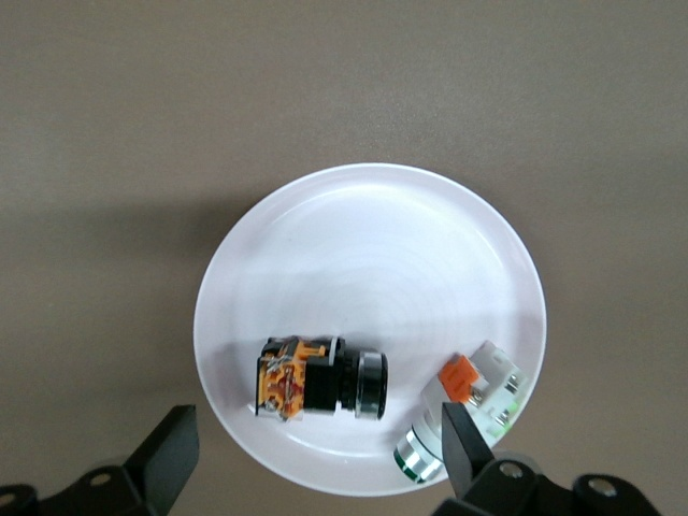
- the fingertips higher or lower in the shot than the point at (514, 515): higher
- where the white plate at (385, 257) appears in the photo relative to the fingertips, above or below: above
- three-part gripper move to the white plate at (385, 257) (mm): 32 right, then 54 up, then 67 forward
